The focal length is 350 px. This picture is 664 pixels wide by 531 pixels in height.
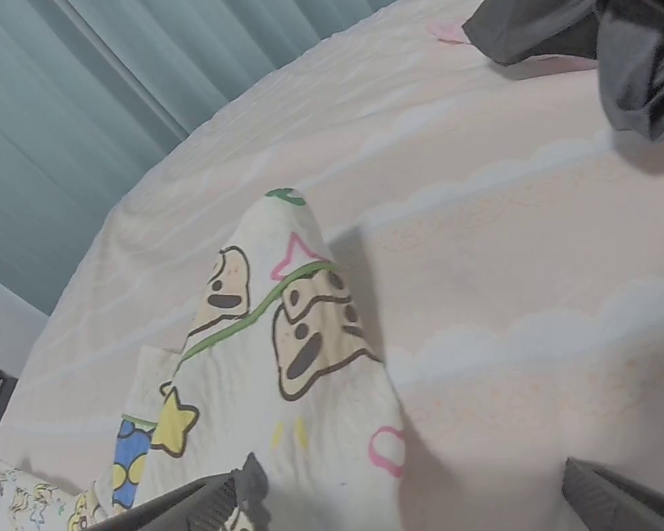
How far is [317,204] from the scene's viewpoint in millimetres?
207

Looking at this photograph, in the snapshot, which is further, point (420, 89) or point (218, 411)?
point (420, 89)

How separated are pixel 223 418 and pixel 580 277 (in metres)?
0.12

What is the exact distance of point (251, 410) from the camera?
9.7cm

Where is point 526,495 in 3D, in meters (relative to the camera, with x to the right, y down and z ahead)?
(0.043, 0.052, 0.060)

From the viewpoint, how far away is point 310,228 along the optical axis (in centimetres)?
12.0

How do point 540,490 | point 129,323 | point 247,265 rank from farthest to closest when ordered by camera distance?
point 129,323 > point 247,265 > point 540,490

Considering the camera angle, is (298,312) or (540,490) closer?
(540,490)

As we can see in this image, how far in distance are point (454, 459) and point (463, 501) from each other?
0.036 feet

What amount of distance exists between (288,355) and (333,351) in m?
0.01

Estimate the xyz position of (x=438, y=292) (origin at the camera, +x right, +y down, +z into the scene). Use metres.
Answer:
(0.036, 0.009, 0.114)

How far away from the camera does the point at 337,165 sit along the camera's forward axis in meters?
0.23

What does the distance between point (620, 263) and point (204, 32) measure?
1305mm

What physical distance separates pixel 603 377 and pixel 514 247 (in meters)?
0.05

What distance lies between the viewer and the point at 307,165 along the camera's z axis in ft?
0.84

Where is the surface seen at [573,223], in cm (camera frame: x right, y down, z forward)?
(7.9, -1.6, 9.8)

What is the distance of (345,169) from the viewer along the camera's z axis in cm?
21.4

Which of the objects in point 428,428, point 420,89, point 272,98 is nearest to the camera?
point 428,428

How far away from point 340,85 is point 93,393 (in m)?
0.39

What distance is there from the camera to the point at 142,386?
0.497ft

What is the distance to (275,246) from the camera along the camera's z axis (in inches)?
4.65

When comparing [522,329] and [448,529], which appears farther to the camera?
[522,329]

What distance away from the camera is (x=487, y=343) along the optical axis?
3.60 inches
